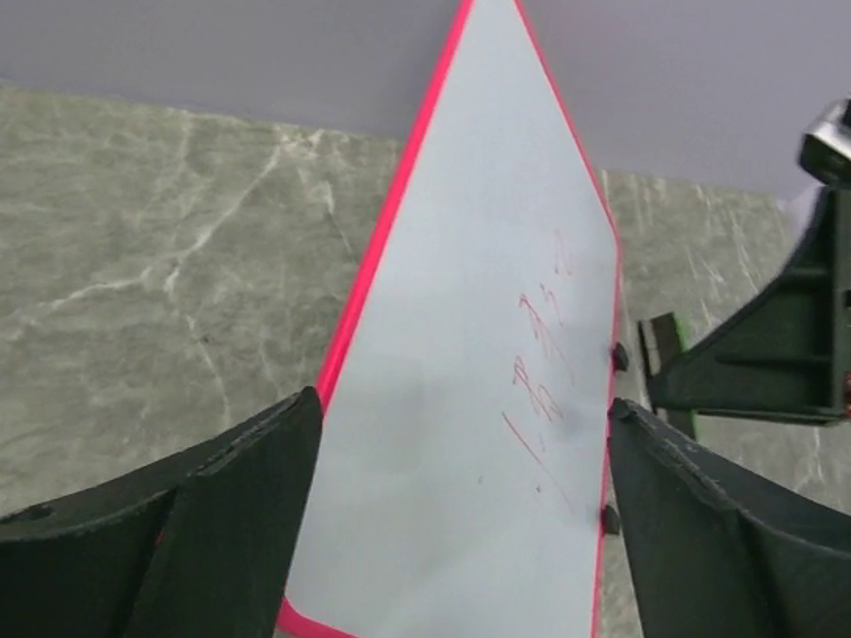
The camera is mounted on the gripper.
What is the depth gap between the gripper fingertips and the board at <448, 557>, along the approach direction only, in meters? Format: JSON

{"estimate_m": 0.013}

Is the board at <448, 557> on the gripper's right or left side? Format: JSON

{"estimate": "left"}

